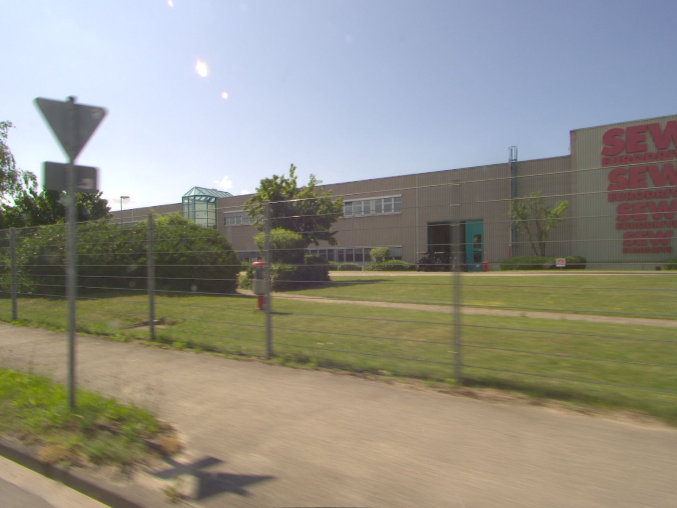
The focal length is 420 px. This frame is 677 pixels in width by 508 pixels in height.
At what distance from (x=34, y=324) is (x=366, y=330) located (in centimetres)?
724

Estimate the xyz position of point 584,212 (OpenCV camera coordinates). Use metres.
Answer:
(22.06, -3.55, 38.25)

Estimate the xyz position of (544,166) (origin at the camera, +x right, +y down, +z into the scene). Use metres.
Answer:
(19.22, -7.84, 39.88)

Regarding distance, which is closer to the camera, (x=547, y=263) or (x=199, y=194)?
(x=547, y=263)

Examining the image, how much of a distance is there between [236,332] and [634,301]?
10.1 metres

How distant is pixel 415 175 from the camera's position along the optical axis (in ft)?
151

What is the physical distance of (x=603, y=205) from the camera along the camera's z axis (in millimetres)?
37628

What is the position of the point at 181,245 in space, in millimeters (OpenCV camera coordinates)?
(-4815, -245, 12538)

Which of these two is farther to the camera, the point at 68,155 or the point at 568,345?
the point at 568,345

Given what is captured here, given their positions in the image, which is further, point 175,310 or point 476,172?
point 476,172

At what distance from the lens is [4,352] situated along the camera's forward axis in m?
6.28

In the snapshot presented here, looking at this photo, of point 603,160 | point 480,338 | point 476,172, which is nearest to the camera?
point 480,338

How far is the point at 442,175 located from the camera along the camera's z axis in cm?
4450

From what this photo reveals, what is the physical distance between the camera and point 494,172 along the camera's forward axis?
1654 inches

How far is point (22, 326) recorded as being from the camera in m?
8.74

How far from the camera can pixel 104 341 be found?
6987 mm

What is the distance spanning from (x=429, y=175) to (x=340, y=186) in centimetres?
1083

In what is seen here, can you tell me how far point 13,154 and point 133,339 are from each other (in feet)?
62.9

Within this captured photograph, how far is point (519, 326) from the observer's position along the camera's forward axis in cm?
682

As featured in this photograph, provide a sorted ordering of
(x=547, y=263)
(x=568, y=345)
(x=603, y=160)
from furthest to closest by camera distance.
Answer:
(x=603, y=160), (x=547, y=263), (x=568, y=345)

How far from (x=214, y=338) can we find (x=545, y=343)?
4920mm

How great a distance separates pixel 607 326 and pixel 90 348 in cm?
851

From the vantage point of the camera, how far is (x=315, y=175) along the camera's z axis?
71.8ft
